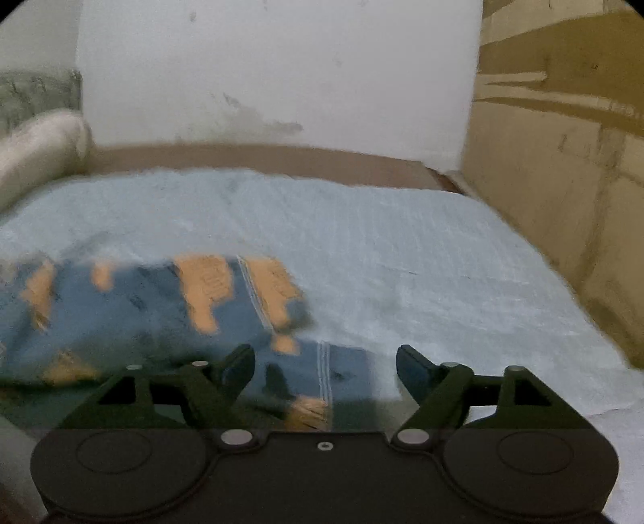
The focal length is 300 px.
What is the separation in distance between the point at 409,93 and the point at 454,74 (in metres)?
0.239

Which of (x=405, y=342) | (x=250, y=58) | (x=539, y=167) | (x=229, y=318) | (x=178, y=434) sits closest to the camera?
(x=178, y=434)

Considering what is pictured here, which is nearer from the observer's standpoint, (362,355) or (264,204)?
(362,355)

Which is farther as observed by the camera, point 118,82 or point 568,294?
point 118,82

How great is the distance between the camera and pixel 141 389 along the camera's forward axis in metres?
0.066

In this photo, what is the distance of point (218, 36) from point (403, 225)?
4.667ft

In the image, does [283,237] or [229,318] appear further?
[283,237]

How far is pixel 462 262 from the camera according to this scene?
0.354m

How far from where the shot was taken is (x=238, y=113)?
4.182ft

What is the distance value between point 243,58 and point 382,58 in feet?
2.132

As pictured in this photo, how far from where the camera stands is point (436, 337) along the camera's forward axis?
0.239m

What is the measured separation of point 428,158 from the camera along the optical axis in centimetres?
127.6

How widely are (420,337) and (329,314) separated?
0.264 ft

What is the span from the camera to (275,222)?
0.402m

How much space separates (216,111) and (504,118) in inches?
50.75

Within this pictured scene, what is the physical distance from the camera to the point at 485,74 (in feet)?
2.972

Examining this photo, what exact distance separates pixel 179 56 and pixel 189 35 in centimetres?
12.6

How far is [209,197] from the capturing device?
456mm

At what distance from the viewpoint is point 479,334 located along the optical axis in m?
0.241

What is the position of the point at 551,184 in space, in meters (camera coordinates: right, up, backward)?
(0.543, 0.224, -0.548)

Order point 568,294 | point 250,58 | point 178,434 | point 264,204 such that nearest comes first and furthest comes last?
point 178,434 → point 568,294 → point 264,204 → point 250,58

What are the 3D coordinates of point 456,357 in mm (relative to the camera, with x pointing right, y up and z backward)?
(103, -63, -216)

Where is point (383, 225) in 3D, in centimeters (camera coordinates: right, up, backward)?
(8.2, 7.4, -41.9)
